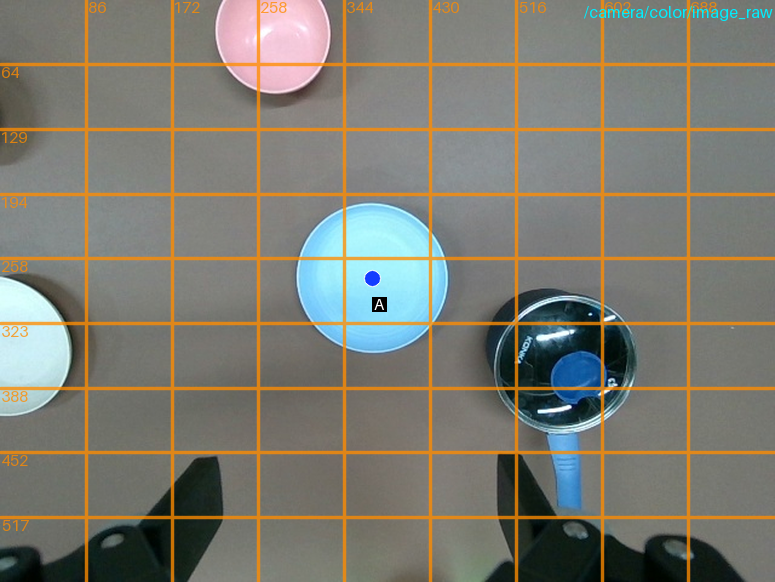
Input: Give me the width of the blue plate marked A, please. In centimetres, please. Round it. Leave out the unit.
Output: 20
